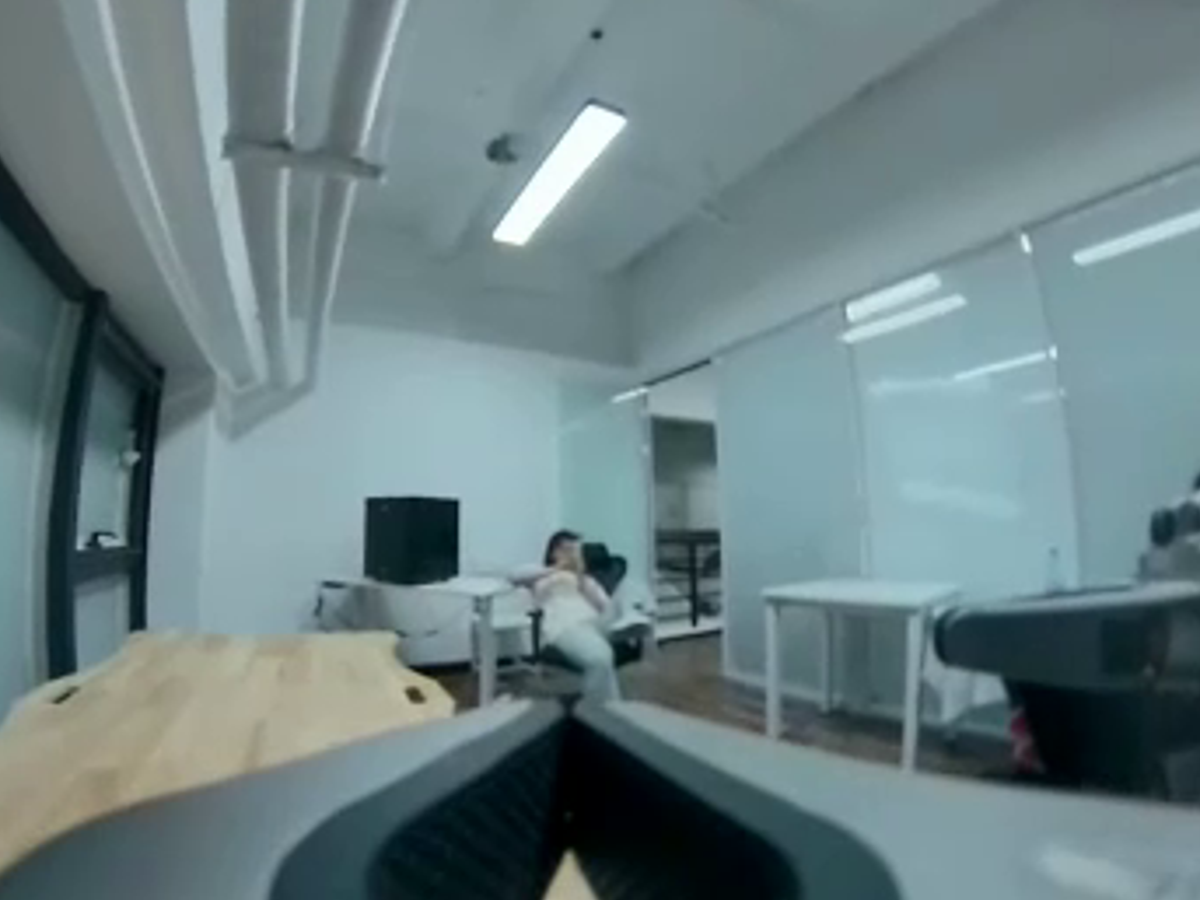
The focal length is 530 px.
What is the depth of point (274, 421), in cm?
343.9
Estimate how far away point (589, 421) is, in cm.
464.0
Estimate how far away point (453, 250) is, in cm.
414.6
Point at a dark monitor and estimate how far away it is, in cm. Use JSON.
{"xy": [404, 530], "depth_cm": 286.2}
